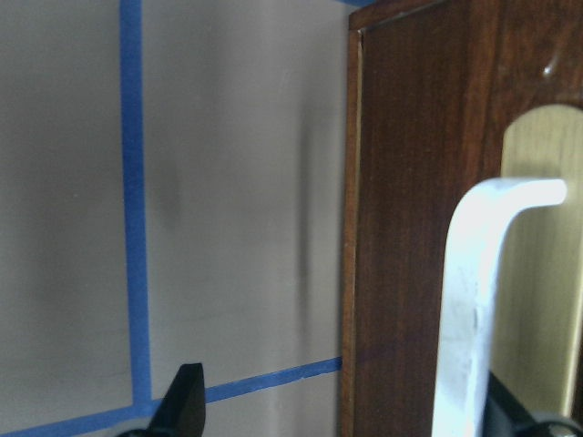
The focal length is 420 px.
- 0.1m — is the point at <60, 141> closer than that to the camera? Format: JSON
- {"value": false}
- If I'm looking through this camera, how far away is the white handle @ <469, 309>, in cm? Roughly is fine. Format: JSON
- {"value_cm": 12}
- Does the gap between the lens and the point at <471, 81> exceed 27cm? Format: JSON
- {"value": false}
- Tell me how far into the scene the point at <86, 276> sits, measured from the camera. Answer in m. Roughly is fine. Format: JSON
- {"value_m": 0.21}
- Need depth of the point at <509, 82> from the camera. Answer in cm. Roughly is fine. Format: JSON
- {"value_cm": 17}
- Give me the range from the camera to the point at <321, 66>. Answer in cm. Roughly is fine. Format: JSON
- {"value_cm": 26}
